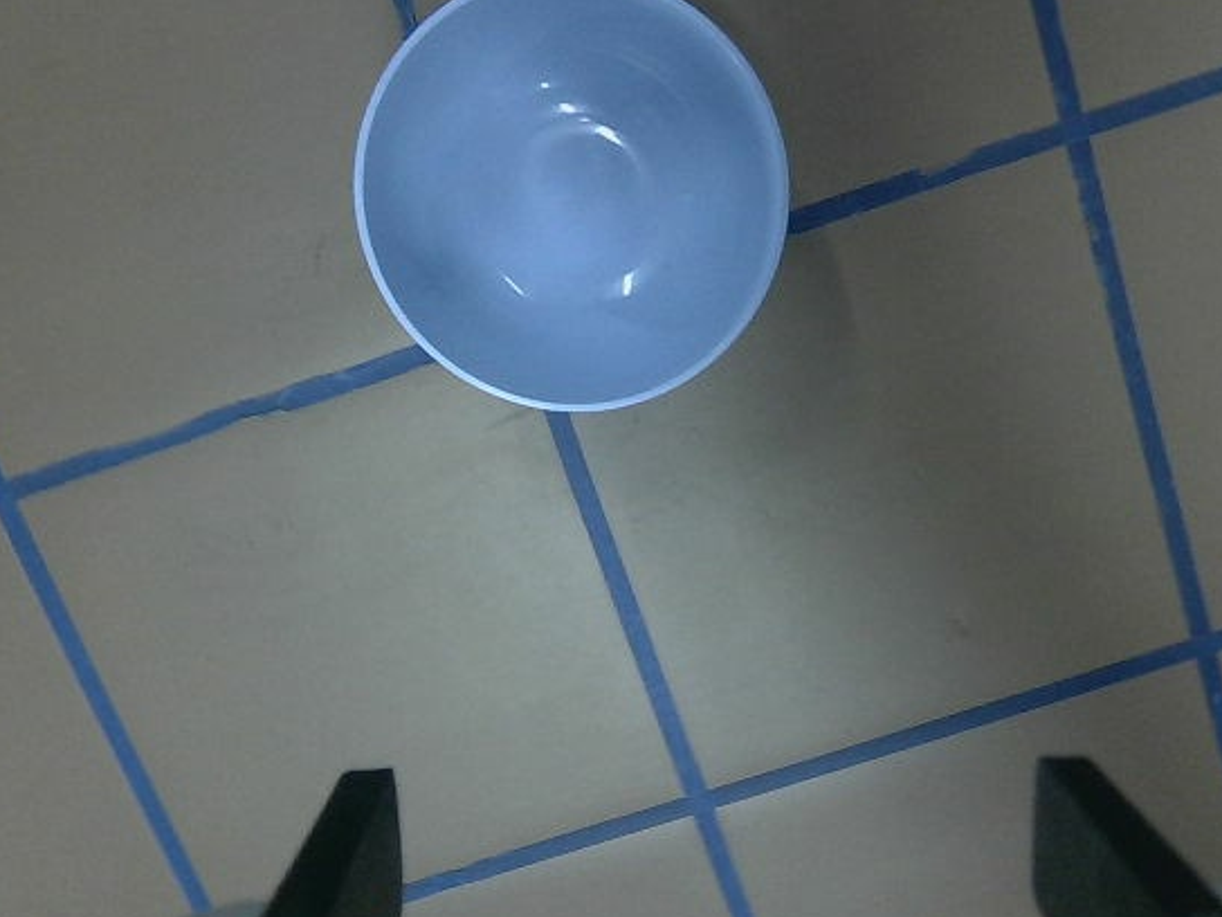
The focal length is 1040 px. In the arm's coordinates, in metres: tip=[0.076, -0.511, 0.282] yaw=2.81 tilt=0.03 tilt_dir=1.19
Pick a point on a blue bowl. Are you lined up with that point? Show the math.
Blue bowl: pixel (569, 174)
Spot straight below the gripper: (662, 446)
Offset right in the image ~ -0.037 m
Offset up in the image ~ 0.115 m
Image right, in the arm's axes = (cos(yaw), sin(yaw)) = (cos(2.81), sin(2.81)) = (-0.946, 0.326)
Image up, in the arm's axes = (-sin(yaw), cos(yaw)) = (-0.326, -0.946)
Move = offset right * image right + offset up * image up = -0.037 * (-0.946, 0.326) + 0.115 * (-0.326, -0.946) = (-0.002, -0.121) m
Goal = tip + move = (0.076, -0.511) + (-0.002, -0.121) = (0.074, -0.632) m
Length of the move = sqrt((-0.002)**2 + (-0.121)**2) = 0.121 m
Lined up (within 0.02 m)? 0.121 >= 0.02, so no
